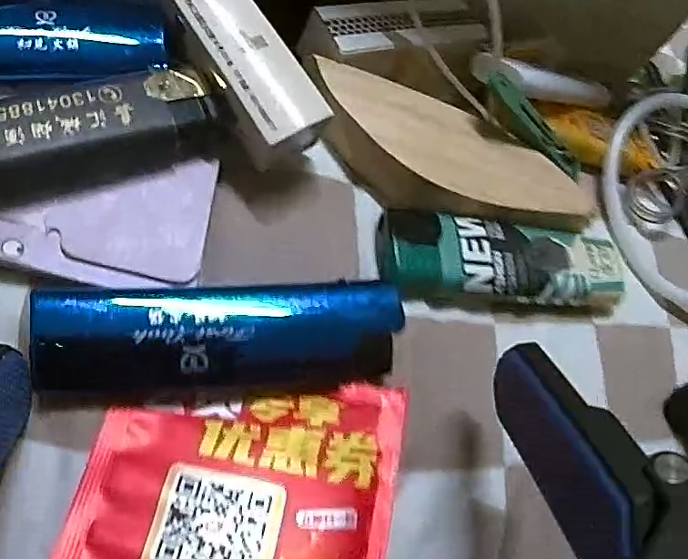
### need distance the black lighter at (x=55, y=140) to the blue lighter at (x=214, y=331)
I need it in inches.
2.1 inches

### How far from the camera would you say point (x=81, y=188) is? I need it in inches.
4.5 inches

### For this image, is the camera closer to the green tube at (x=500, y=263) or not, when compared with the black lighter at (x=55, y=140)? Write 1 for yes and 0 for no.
0

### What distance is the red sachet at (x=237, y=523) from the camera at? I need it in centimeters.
10.1 centimeters

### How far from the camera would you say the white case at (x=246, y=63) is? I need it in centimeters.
12.3 centimeters

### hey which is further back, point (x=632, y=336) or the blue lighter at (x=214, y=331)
point (x=632, y=336)

